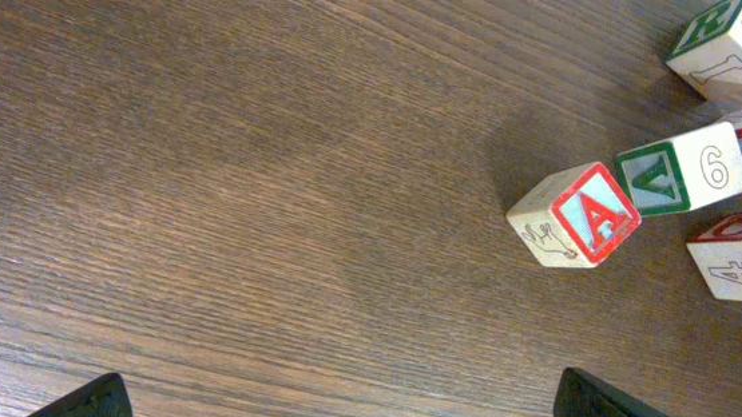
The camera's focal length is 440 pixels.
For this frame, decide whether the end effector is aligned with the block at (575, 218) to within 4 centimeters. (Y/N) N
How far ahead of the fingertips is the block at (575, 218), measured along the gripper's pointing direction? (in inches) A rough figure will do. Approx. 3 inches.
